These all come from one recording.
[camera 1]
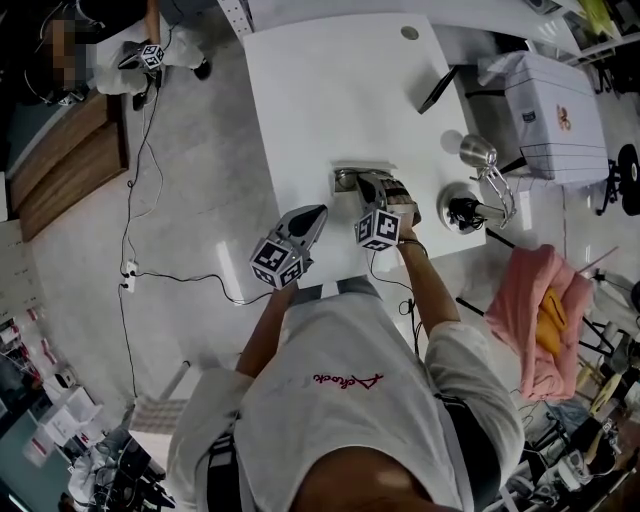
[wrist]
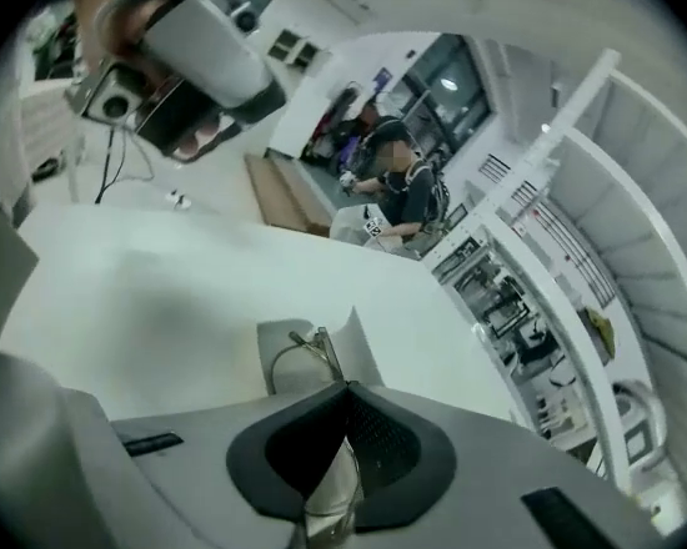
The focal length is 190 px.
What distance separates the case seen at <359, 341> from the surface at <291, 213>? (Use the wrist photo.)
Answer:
~1842 millimetres.
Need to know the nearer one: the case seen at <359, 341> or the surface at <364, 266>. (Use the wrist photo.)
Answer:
The case seen at <359, 341>.
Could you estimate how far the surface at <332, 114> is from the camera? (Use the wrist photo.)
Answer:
~2416 millimetres.
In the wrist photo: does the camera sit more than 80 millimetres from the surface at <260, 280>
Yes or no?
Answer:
Yes.
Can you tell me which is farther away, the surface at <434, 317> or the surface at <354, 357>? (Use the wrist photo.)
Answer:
The surface at <434, 317>.
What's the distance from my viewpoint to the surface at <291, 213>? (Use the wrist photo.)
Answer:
~1780 millimetres.
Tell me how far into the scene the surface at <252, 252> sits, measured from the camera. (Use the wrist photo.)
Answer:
~199 millimetres.
